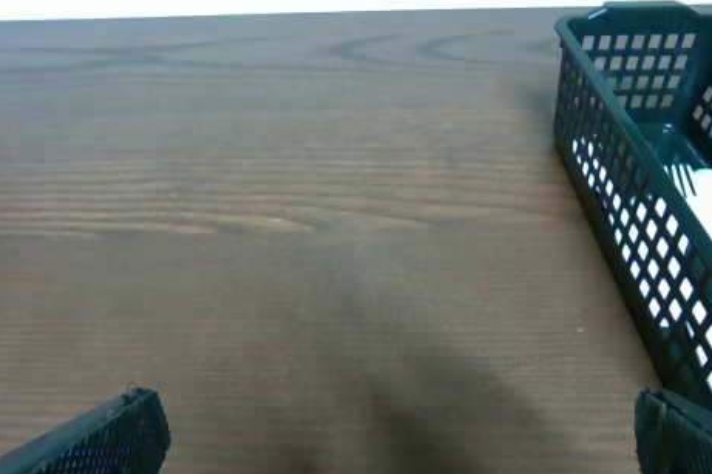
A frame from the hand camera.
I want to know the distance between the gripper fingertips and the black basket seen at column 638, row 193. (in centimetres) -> 20.3 cm, roughly.
